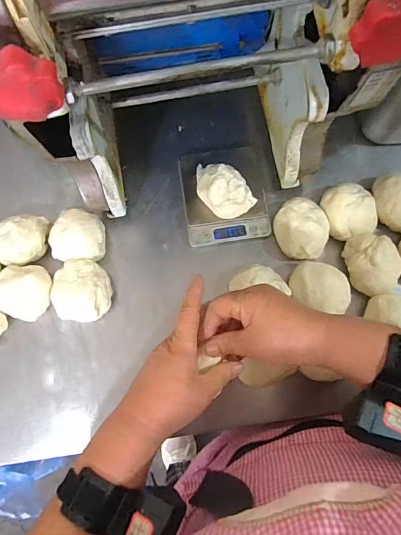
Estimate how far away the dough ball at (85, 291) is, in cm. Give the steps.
Endpoints: (81, 259), (81, 323)
Physical span ≈ 7.7 cm
Apparent span = 323 − 259 = 64 px
Focal length ≈ 400 px
Depth = focal length × physical span ÷ apparent span = 400 × 7.7 ÷ 64 = 48.1 cm
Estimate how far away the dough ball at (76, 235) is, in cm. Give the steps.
Endpoints: (48, 235), (105, 235)
Physical span ≈ 7.1 cm
Apparent span = 105 − 48 = 57 px
Depth = focal length × physical span ÷ apparent span = 400 × 7.1 ÷ 57 = 49.8 cm
